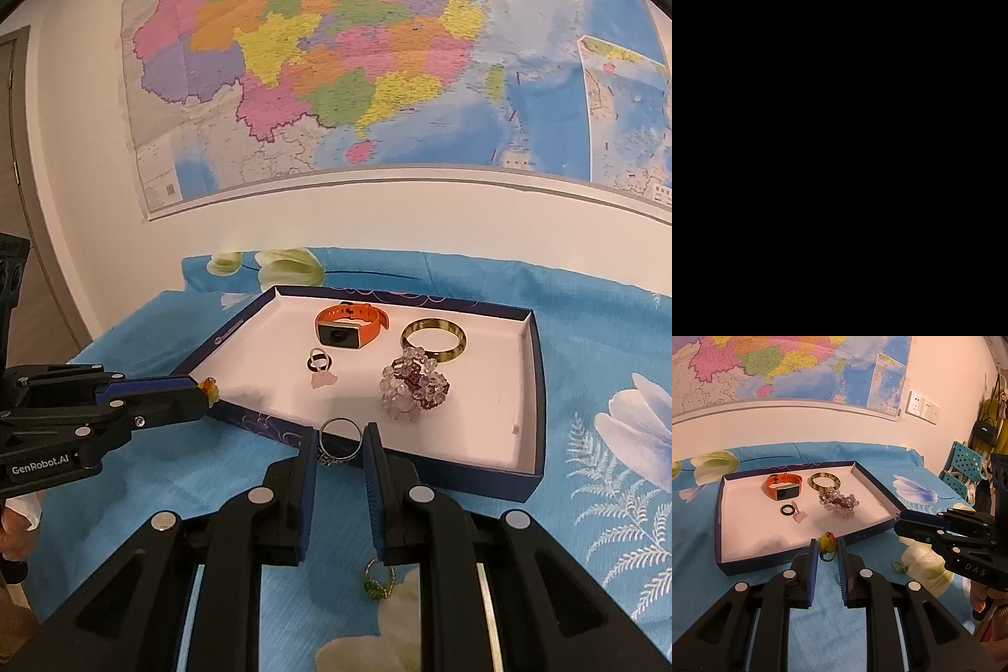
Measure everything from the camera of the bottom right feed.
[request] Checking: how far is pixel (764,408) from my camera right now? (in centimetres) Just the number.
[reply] 27.5
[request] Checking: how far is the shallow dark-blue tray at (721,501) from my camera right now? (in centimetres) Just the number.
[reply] 20.1
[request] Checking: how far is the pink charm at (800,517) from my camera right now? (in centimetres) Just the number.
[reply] 23.5
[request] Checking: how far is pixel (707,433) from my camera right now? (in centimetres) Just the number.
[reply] 23.3
